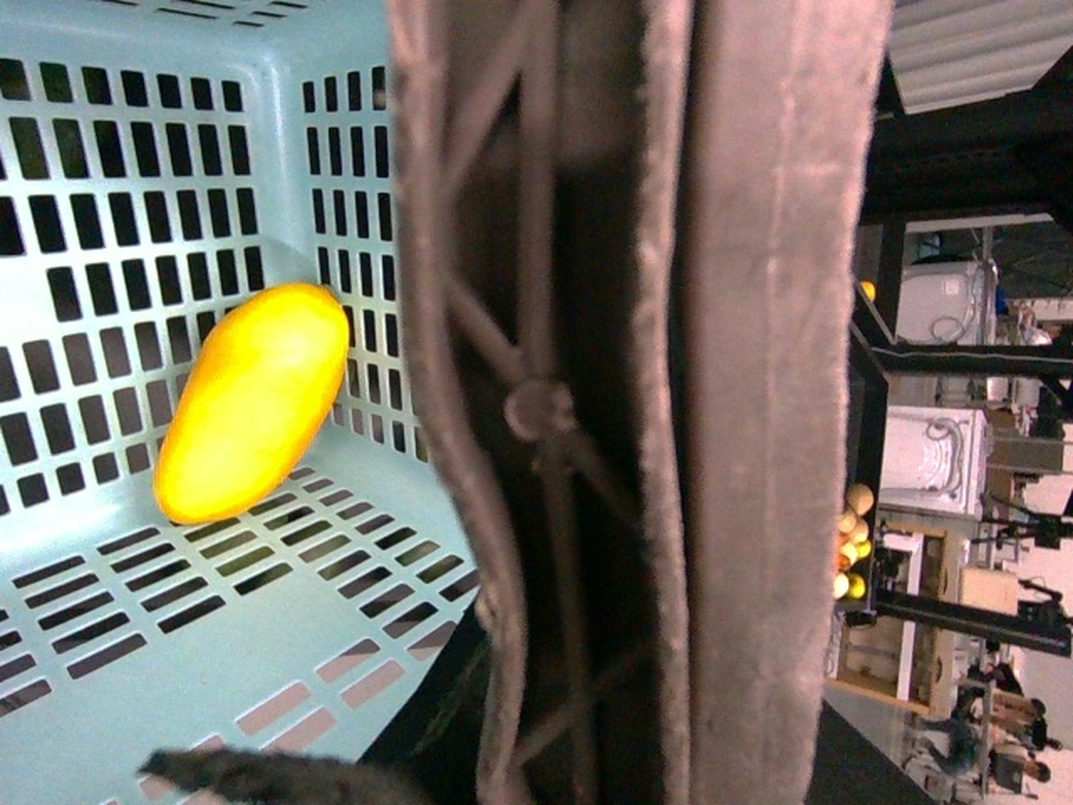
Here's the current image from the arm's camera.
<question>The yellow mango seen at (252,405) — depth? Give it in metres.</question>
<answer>Depth: 0.286 m.</answer>
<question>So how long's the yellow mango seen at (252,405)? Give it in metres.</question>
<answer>Looks like 0.115 m.</answer>
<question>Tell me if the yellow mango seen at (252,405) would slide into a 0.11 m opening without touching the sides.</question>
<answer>Yep</answer>
